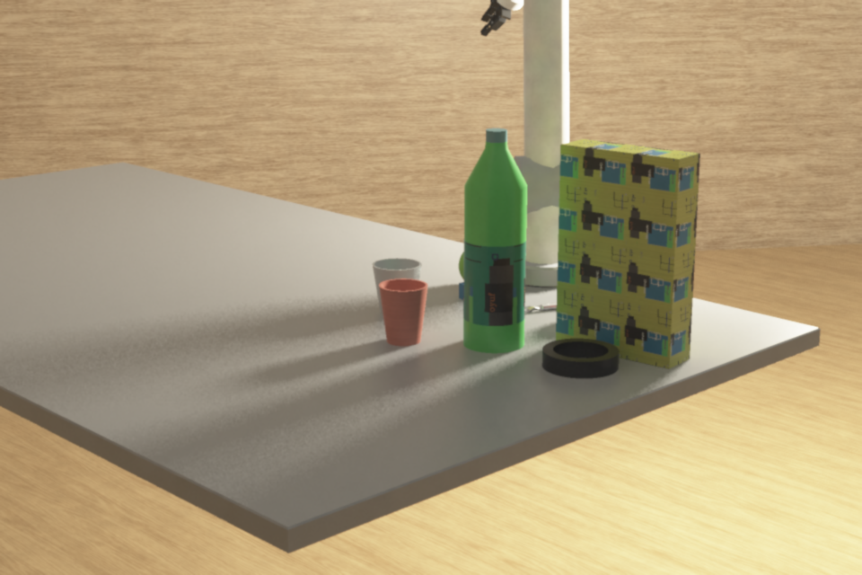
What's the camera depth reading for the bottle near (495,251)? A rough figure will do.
6 feet
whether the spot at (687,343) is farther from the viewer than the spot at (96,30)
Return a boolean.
false
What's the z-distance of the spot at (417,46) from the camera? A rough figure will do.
17 feet
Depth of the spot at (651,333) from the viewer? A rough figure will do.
6 feet
